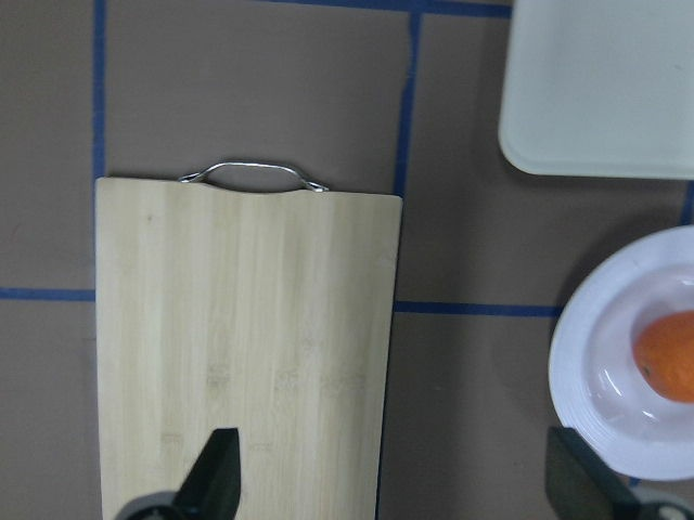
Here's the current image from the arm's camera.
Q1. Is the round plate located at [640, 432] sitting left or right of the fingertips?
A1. Right

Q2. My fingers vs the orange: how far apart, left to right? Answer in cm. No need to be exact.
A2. Right 24 centimeters

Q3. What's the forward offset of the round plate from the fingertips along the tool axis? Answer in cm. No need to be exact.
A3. 28 centimeters

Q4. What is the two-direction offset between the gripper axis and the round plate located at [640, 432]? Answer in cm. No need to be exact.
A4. Right 25 centimeters and down 13 centimeters

